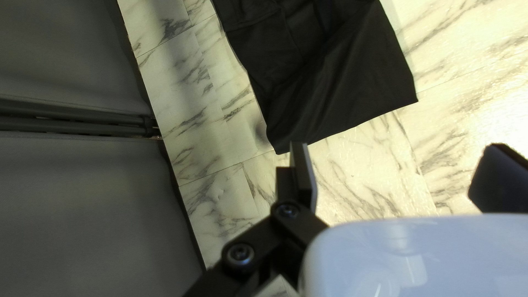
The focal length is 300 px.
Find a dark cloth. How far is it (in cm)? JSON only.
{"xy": [316, 47], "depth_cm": 55.5}
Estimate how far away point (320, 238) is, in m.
0.075
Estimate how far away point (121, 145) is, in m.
0.573
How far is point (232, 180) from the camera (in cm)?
61.4
